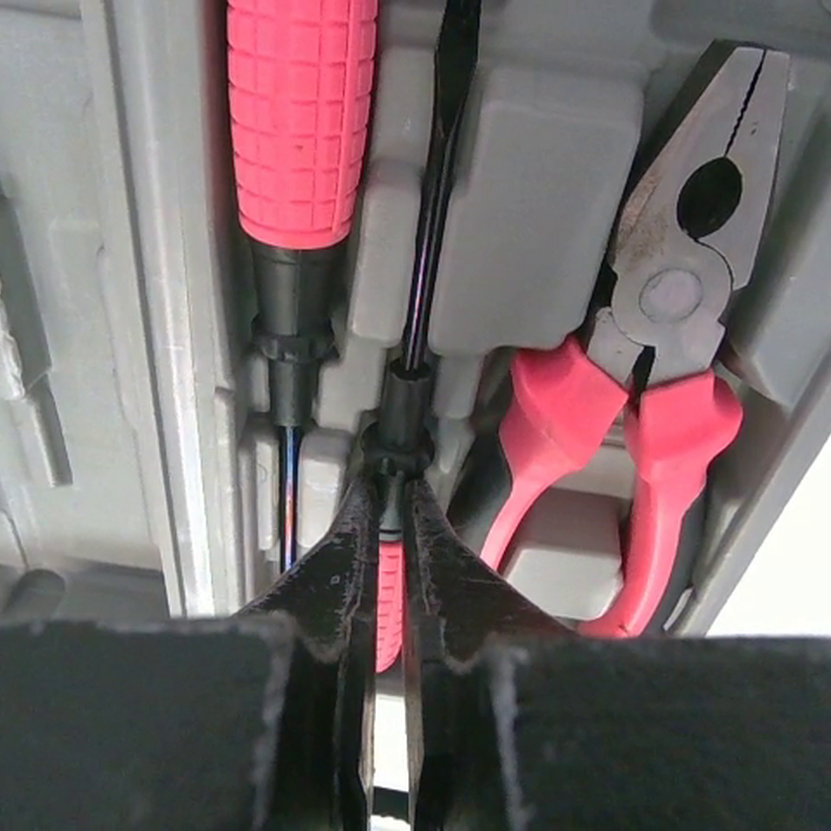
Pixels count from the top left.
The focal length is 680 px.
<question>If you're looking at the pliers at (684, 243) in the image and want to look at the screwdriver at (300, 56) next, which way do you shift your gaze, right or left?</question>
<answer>Left.</answer>
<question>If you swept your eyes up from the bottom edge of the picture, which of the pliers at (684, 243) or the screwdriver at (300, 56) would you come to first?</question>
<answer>The pliers.</answer>
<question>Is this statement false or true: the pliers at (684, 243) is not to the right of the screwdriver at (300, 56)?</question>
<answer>False.</answer>
